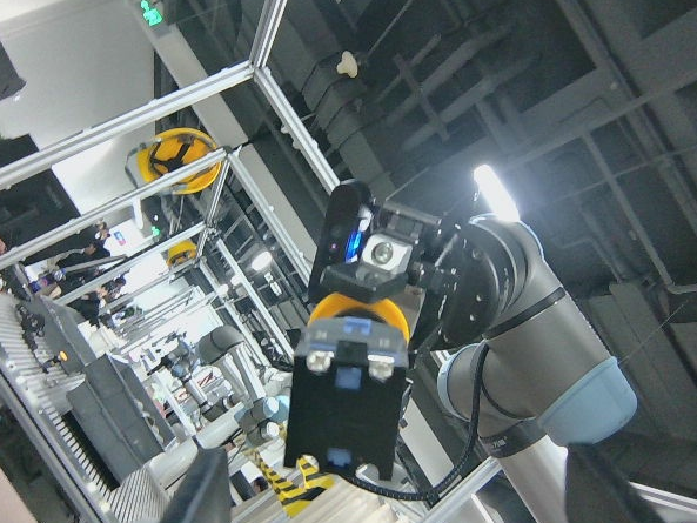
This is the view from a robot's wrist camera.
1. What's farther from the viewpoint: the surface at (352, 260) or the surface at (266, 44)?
the surface at (266, 44)
